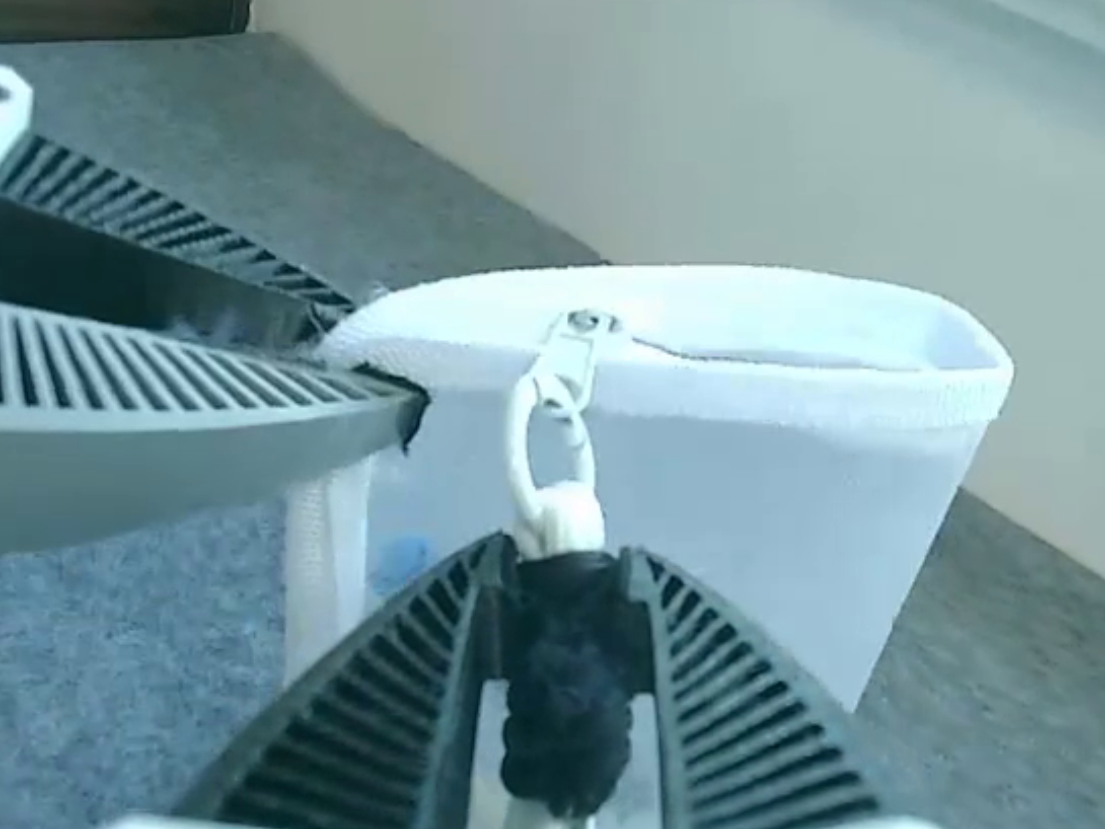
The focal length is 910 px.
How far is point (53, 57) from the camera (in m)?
0.61
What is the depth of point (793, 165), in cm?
52.6
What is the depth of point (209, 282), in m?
0.14
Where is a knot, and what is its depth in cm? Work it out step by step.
Pixel: (566, 732)
Endpoints: (562, 817), (576, 554)
Size in the image = √((576 - 562)² + (817 - 554)²) = 263 px
Physical size ≈ 3.2 cm
Depth = focal length · physical size / size in the image = 910 · 3.2 / 263 = 11.1 cm
